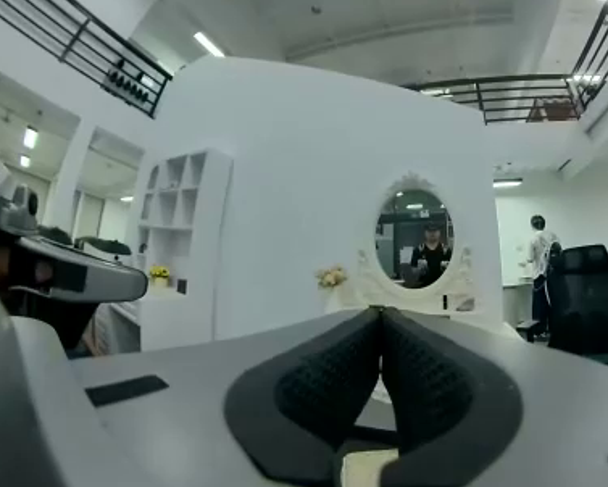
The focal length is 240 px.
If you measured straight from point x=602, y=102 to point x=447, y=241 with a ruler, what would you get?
Around 2.68 m

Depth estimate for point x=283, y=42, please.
Around 4.68 m

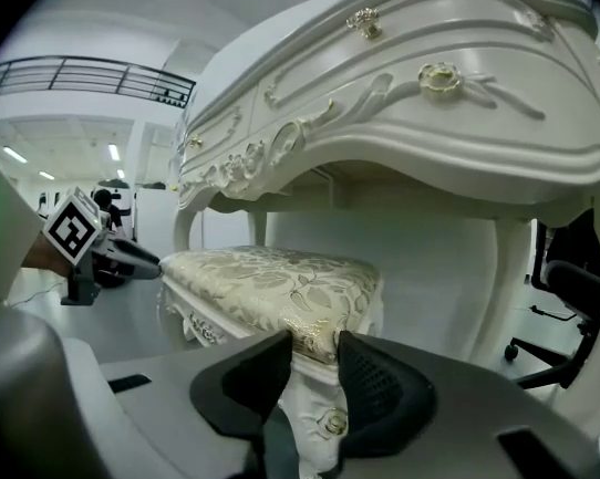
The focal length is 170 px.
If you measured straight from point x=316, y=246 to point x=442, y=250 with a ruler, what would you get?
Around 0.44 m

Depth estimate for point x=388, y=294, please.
Around 0.49 m

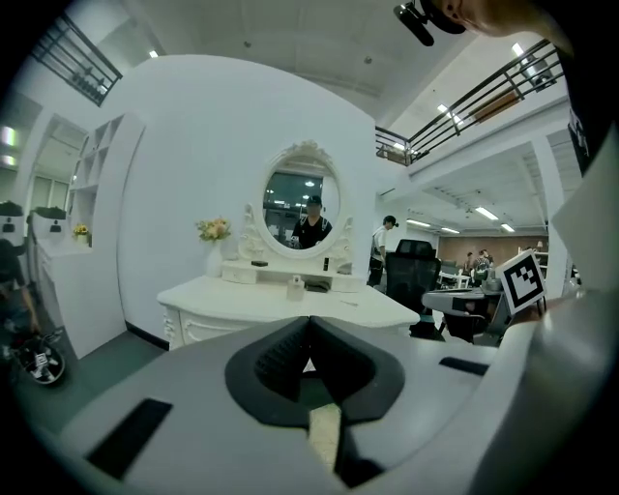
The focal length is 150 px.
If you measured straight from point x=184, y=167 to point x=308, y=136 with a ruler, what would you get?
Around 0.83 m

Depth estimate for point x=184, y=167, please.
Around 0.72 m

